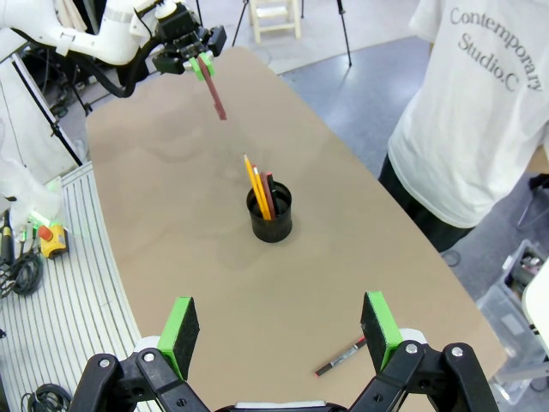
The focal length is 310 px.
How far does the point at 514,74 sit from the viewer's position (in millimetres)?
380

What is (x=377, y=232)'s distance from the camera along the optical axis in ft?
2.026

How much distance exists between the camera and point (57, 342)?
65.5 centimetres

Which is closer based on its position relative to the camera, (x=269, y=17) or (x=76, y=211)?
(x=76, y=211)

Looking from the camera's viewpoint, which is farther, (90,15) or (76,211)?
(90,15)

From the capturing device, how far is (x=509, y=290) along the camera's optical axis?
1.213 metres

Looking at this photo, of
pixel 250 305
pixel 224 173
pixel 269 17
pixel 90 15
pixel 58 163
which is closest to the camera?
pixel 250 305

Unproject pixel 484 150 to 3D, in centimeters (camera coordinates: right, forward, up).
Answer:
(42.6, 52.5, 12.9)

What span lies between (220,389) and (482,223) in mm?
1770

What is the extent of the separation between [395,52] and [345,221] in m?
2.561

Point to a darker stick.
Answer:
(270,195)

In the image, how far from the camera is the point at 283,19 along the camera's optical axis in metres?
2.686

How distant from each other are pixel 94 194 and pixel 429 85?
3.239 ft

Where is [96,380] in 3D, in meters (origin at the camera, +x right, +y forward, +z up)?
(-0.055, 0.076, -0.052)

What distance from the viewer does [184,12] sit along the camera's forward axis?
425mm

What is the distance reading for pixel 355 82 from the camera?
2259mm

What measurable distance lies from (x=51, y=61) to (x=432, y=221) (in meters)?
3.463

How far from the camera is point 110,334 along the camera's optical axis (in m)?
0.669
